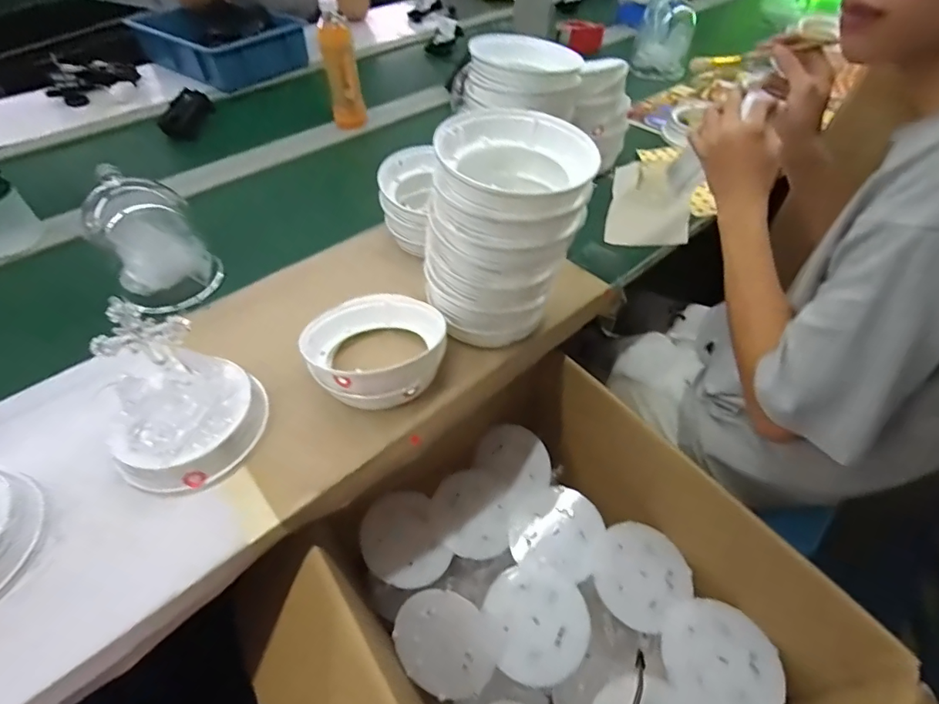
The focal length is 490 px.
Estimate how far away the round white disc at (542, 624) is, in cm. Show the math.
Opposite edges: (534, 560), (534, 688)
Actual size ~ 15.8 cm
Size in the image = 688 - 560 = 128 px
Depth = focal length * actual size / size in the image = 490 * 15.8 / 128 = 60.5 cm
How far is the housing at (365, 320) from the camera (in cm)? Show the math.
Opposite edges: (298, 349), (445, 349)
Actual size ~ 17.0 cm
Size in the image = 445 - 298 = 147 px
Depth = focal length * actual size / size in the image = 490 * 17.0 / 147 = 56.7 cm
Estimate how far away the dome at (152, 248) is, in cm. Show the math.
Opposite edges: (99, 164), (194, 306)
Actual size ~ 22.8 cm
Size in the image = sqrt((194 - 99)**2 + (306 - 164)**2) = 171 px
Depth = focal length * actual size / size in the image = 490 * 22.8 / 171 = 65.3 cm
